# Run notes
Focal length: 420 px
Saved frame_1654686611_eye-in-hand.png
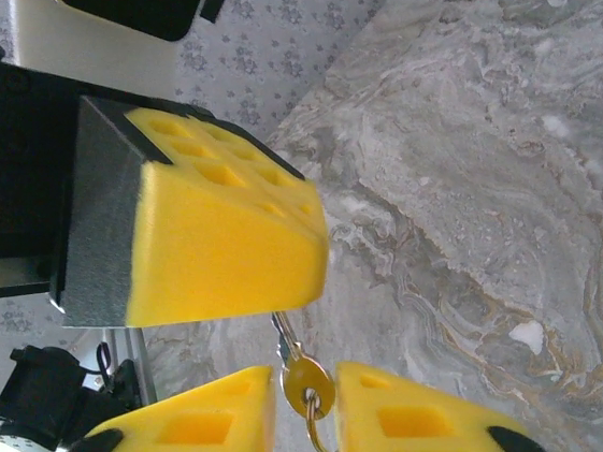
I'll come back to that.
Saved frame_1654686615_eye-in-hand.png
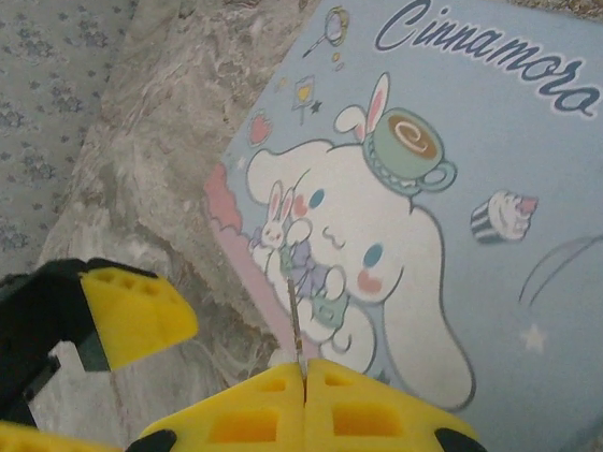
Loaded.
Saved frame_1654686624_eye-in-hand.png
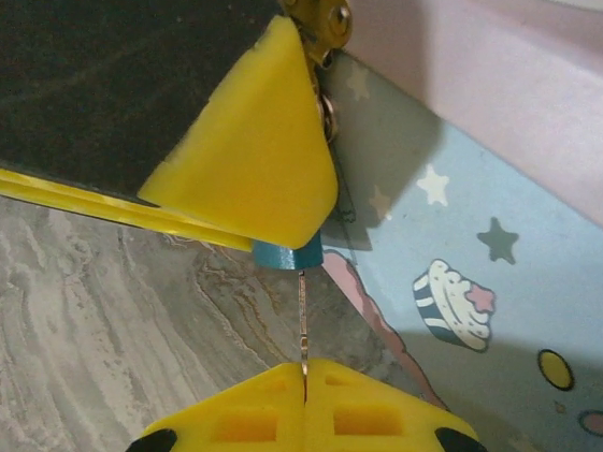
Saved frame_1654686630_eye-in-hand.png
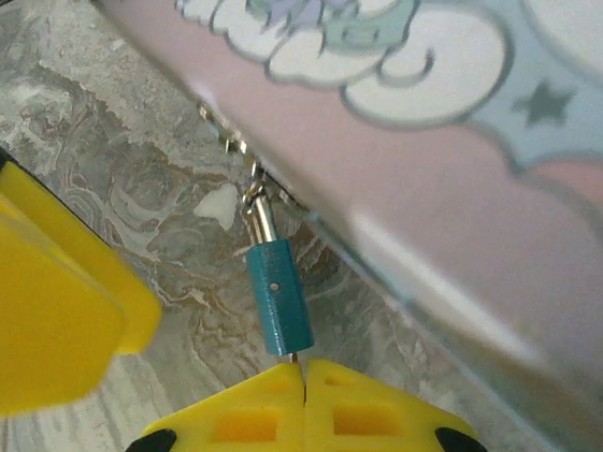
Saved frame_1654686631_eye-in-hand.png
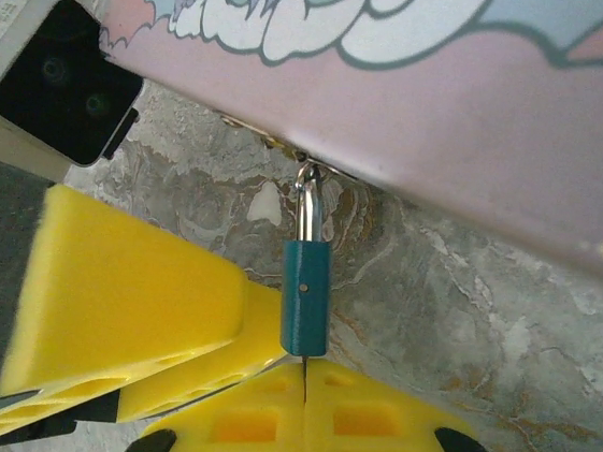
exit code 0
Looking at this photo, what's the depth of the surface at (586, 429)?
8.5 centimeters
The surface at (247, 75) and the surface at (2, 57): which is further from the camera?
The surface at (2, 57)
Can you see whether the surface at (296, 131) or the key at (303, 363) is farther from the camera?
The key at (303, 363)
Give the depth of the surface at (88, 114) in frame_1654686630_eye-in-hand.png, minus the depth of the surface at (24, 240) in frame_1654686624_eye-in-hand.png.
6.1 centimeters
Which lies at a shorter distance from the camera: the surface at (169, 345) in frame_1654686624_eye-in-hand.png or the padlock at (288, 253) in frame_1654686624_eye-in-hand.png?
The padlock at (288, 253) in frame_1654686624_eye-in-hand.png
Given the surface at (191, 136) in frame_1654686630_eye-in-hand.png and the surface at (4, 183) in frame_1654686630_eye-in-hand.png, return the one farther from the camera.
The surface at (191, 136) in frame_1654686630_eye-in-hand.png
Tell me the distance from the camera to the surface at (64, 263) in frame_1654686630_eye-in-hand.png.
5.8 centimeters
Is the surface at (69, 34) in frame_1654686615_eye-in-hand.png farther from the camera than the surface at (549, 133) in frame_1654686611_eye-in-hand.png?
Yep
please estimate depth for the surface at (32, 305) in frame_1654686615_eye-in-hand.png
20.6 centimeters
